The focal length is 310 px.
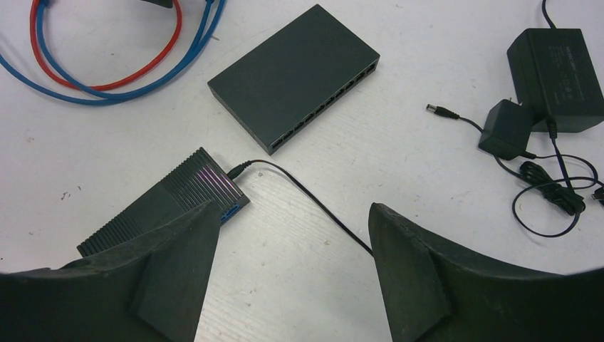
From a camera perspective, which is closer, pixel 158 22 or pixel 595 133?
pixel 595 133

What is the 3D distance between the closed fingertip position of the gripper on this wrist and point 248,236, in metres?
0.158

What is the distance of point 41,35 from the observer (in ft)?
1.213

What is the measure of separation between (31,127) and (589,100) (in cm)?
57.8

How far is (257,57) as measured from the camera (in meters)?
0.332

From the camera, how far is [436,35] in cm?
36.8

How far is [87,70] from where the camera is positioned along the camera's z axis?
1.183ft

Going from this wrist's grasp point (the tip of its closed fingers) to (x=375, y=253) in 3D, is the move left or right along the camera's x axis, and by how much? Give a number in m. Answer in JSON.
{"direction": "right", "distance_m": 0.037}

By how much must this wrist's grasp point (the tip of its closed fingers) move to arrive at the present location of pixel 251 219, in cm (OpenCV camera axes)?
(-4.4, 2.9, 15.0)

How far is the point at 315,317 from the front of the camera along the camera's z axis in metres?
0.270

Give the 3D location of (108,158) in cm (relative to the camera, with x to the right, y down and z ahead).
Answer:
(-20.2, -1.3, 32.4)

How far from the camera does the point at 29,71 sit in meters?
0.362

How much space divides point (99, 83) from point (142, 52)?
0.062m

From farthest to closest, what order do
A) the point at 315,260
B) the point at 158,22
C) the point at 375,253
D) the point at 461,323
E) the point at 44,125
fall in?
the point at 158,22
the point at 44,125
the point at 315,260
the point at 375,253
the point at 461,323

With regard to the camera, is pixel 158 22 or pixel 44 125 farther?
pixel 158 22

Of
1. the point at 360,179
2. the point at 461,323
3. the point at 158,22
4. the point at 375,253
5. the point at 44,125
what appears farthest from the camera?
the point at 158,22

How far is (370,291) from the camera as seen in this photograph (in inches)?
10.86

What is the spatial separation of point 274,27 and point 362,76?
5.09 inches

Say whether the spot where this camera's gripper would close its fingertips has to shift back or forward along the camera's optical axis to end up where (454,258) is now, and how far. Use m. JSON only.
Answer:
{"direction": "back", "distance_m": 0.070}

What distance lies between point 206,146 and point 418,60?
0.847 ft

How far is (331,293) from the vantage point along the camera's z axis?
276mm

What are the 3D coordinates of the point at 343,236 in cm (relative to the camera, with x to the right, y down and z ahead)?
(4.1, 6.3, 29.2)

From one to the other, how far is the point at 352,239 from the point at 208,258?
0.186m

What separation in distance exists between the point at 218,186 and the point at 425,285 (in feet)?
0.747

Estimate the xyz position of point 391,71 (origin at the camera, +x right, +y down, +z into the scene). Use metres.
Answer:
(0.105, -0.113, 0.352)

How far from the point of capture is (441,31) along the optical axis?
14.54 inches
